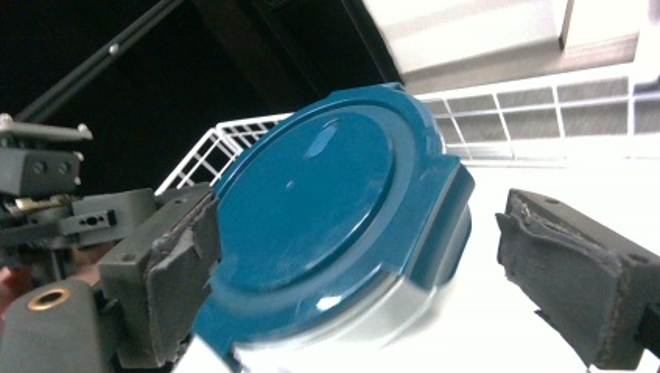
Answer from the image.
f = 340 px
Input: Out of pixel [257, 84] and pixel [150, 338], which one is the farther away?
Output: pixel [257, 84]
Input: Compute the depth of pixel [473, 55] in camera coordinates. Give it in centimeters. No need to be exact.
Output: 167
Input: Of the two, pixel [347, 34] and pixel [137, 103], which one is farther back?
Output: pixel [347, 34]
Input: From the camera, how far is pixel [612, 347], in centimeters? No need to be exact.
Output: 6
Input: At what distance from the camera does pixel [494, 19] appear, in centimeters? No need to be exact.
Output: 150
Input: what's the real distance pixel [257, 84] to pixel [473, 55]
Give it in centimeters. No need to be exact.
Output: 107
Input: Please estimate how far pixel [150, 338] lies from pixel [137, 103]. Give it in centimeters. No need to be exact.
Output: 117
